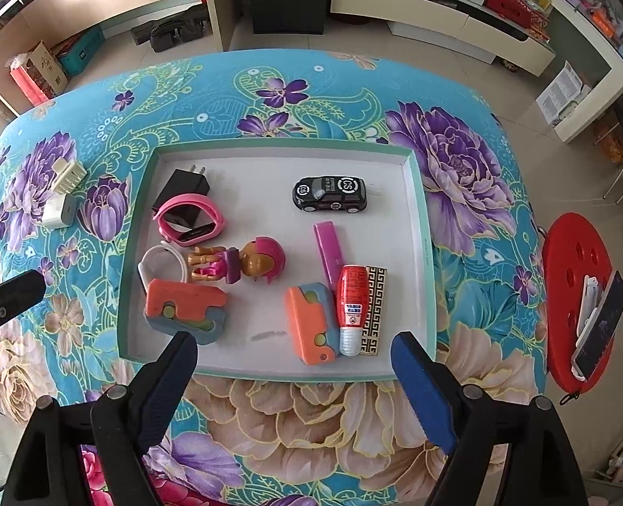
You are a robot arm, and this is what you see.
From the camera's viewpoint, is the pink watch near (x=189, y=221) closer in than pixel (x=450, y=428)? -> No.
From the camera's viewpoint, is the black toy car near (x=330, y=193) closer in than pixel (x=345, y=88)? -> Yes.
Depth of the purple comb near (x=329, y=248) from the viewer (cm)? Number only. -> 25.7
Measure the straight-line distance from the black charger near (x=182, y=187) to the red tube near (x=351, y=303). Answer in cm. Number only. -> 19.3
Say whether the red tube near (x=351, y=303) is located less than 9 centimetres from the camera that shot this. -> No.
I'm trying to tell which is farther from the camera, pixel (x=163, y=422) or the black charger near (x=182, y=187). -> black charger near (x=182, y=187)
